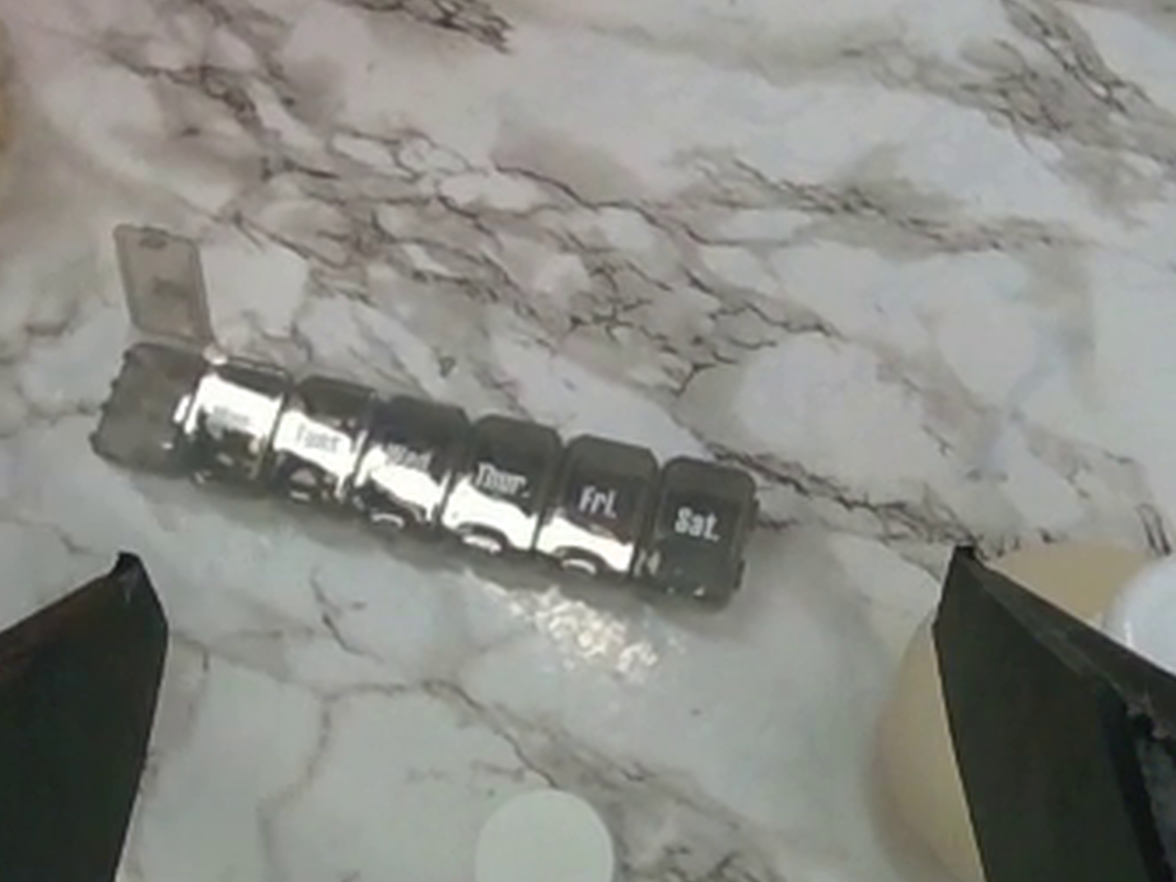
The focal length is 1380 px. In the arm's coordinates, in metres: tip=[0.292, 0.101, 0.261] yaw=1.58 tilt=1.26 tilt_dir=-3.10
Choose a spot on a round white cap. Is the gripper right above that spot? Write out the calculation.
Round white cap: at (547, 848)
Where the gripper would land: (668, 838)
Gap right in the picture ≈ -0.032 m
Gap up in the picture ≈ -0.003 m
Picture right, in the arm's axes = (cos(yaw), sin(yaw)) = (cos(1.58), sin(1.58)) = (-0.009, 1.000)
Picture up, in the arm's axes = (-sin(yaw), cos(yaw)) = (-1.000, -0.009)
Move = gap right × picture right + gap up × picture up = -0.032 × (-0.009, 1.000) + (-0.003) × (-1.000, -0.009) = (0.003, -0.032) m
Goal = tip + move = (0.292, 0.101) + (0.003, -0.032) = (0.295, 0.069) m
Distance to move = √(0.003² + (-0.032)²) = 0.032 m
Lined up (within 0.02 m)? 0.032 ≥ 0.02, so no
